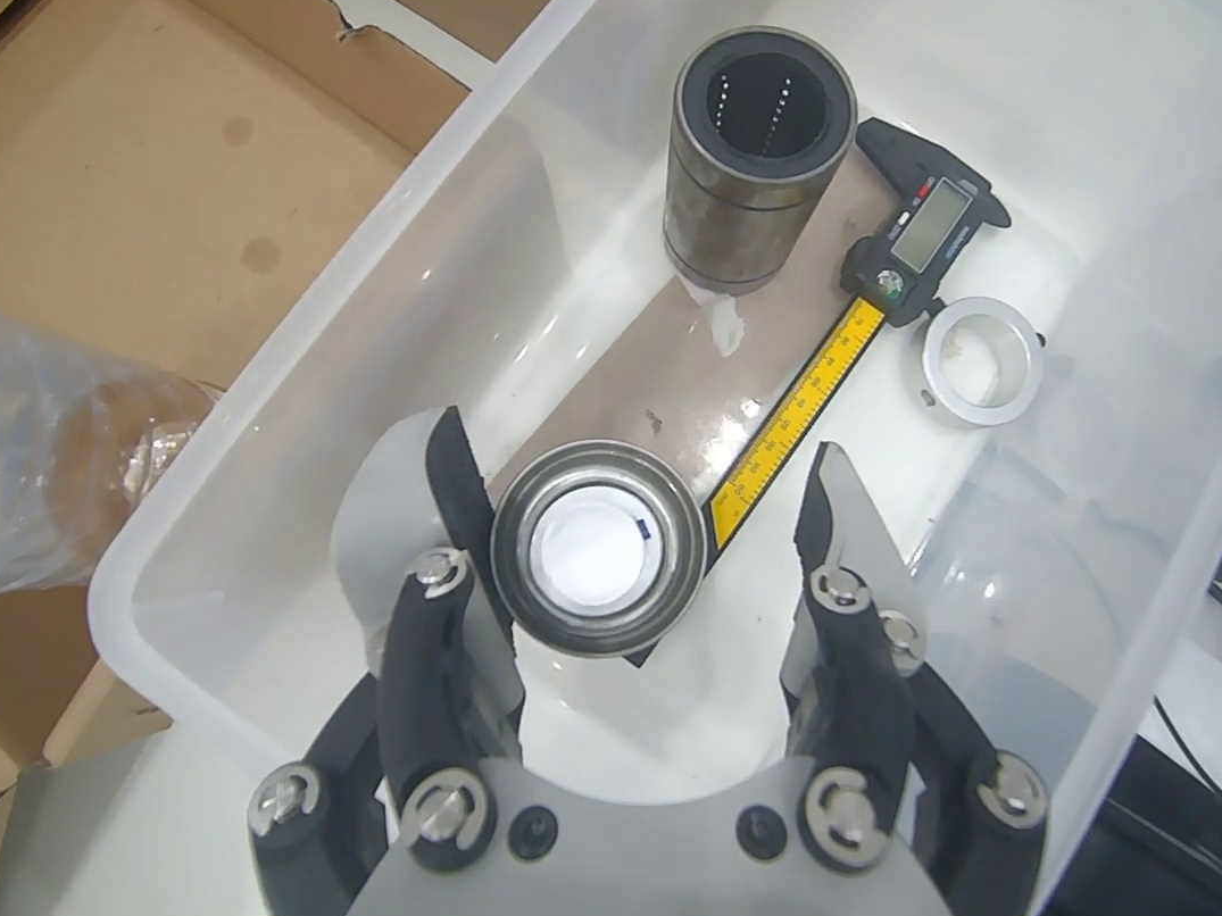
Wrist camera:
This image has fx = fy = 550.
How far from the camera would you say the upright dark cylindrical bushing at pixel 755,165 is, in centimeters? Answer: About 14.5 centimeters from the camera.
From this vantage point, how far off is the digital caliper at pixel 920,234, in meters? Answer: Its depth is about 0.204 meters.
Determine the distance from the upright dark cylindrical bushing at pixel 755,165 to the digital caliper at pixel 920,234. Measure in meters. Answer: Somewhere around 0.096 meters.
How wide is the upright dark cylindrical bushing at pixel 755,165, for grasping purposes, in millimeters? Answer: About 46 millimeters.
